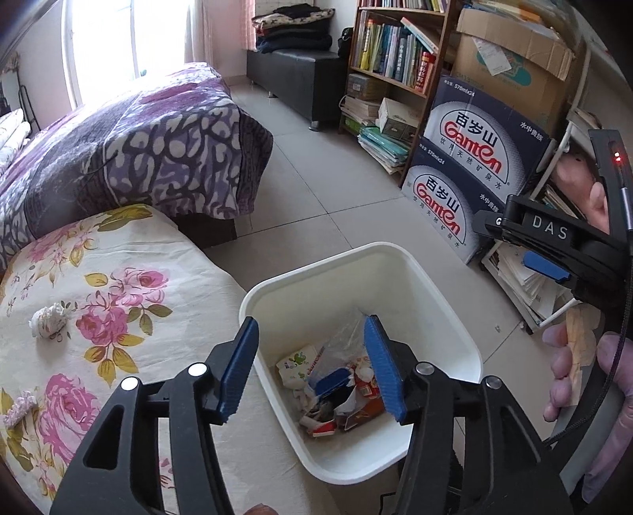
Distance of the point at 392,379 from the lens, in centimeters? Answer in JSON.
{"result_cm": 7.4}

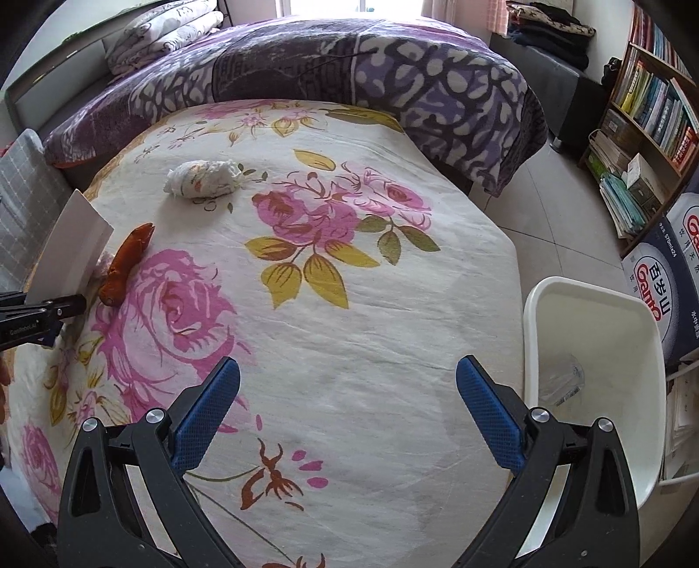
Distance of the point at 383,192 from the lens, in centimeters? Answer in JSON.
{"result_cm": 22.6}

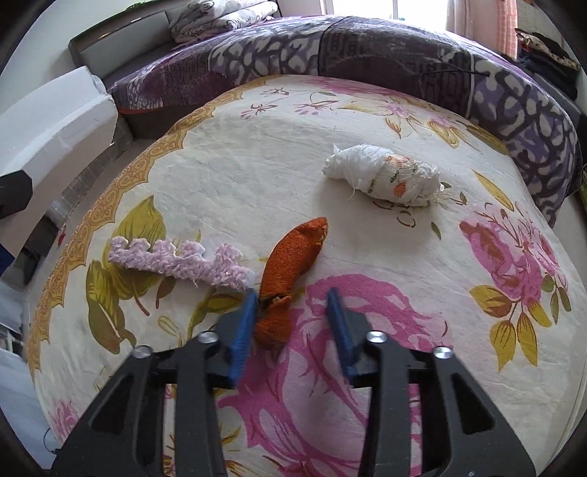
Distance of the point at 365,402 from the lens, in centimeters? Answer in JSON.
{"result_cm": 9.2}

